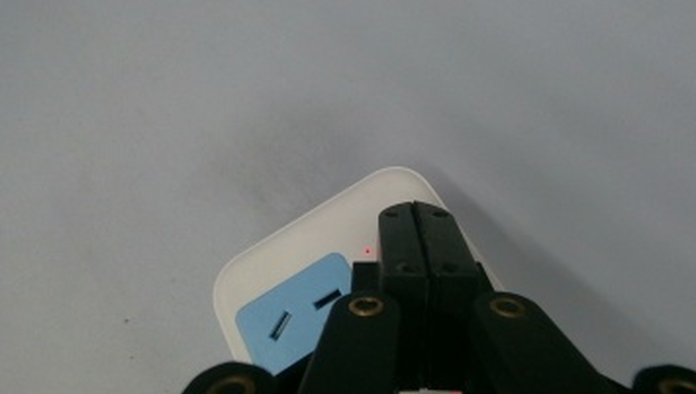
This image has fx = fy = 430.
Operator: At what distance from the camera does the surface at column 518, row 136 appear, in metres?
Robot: Estimated at 0.148 m.
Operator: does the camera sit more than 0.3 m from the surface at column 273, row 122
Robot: No
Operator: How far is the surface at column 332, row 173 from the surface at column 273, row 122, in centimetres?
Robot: Around 3.5 cm.
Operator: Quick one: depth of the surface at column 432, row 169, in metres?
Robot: Around 0.151 m.
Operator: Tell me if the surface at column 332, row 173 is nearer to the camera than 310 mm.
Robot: Yes
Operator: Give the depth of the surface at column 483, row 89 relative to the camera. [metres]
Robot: It's about 0.158 m away.
